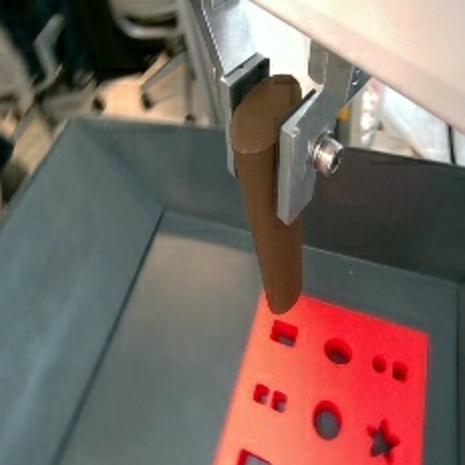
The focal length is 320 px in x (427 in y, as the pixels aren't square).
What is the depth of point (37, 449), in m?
0.459
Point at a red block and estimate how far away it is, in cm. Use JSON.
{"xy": [329, 401], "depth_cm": 40.1}
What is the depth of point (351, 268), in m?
0.522
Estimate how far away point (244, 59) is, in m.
0.126
